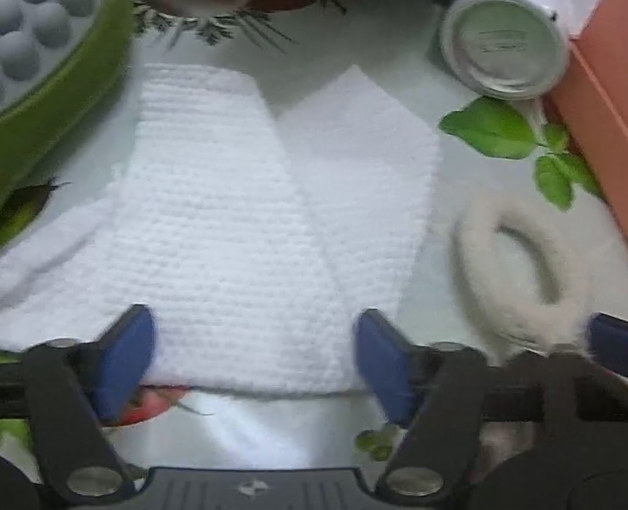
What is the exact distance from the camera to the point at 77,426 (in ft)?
0.236

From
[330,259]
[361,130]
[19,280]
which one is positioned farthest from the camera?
[361,130]

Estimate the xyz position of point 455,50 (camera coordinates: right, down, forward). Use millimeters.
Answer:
(67, -92, 231)

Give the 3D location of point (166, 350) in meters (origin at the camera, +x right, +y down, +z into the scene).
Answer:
(-0.044, 0.030, 0.160)

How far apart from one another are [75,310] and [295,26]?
0.523 ft

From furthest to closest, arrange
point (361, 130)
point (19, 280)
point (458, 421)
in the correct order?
point (361, 130), point (19, 280), point (458, 421)

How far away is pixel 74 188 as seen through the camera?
180 mm

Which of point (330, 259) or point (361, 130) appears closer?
point (330, 259)

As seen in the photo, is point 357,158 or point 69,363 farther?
point 357,158

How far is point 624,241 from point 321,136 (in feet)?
0.499

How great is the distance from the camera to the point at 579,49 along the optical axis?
227mm

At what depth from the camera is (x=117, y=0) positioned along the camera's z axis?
0.595 ft

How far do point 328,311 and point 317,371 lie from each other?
0.78 inches

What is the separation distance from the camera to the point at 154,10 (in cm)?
22.4

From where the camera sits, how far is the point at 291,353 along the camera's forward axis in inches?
6.63

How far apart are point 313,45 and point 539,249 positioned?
0.436 ft

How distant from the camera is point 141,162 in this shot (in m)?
0.182

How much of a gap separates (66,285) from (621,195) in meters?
0.234

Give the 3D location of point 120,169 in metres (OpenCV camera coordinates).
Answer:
(-0.070, -0.031, 0.187)

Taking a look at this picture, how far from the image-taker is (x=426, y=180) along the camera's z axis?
20.4 cm

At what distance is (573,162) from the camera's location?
9.50 inches

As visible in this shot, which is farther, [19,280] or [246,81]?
[246,81]

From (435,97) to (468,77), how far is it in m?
0.022
